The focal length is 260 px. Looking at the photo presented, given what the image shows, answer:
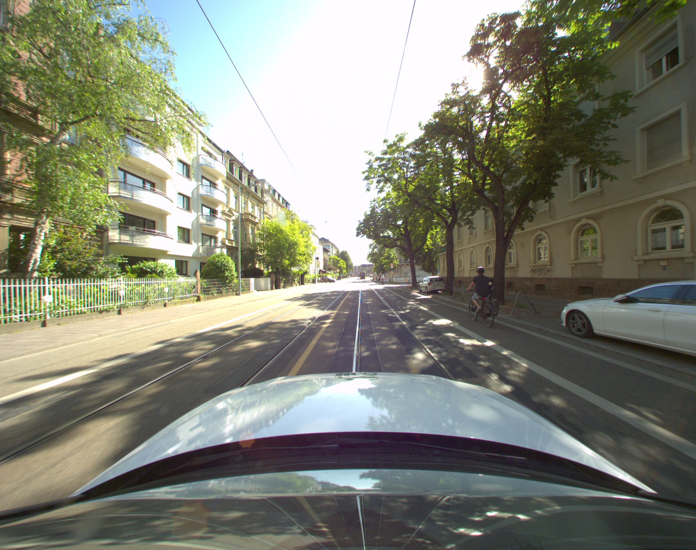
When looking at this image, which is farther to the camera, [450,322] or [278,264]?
[278,264]

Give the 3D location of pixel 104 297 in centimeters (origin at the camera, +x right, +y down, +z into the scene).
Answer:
(-956, 91, 1003)

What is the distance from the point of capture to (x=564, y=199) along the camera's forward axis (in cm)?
1325

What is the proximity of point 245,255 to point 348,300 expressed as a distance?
764 inches

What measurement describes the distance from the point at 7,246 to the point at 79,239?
2.23m

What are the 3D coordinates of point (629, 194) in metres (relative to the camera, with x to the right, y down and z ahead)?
(10.66, -3.01, 10.05)

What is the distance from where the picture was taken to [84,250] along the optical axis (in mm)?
12123

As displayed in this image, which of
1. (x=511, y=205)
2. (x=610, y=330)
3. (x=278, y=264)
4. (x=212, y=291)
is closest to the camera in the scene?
(x=610, y=330)

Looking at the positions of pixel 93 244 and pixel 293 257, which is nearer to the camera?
pixel 93 244

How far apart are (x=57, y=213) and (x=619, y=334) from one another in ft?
59.4

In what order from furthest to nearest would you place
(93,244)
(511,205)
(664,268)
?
(93,244), (511,205), (664,268)

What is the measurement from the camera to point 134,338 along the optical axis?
6.64 meters

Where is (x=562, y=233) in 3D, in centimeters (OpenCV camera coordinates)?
(1076, -203, 1340)

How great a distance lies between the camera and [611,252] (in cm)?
1075

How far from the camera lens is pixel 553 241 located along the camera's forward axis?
45.9 ft

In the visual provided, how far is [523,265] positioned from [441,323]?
11.9 m

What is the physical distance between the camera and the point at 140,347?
5798 millimetres

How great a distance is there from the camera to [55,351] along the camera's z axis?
567 cm

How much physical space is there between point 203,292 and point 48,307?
882cm

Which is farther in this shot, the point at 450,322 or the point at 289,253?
the point at 289,253

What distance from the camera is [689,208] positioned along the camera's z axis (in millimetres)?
8198

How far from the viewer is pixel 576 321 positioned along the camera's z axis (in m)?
6.55

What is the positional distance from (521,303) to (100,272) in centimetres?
2048
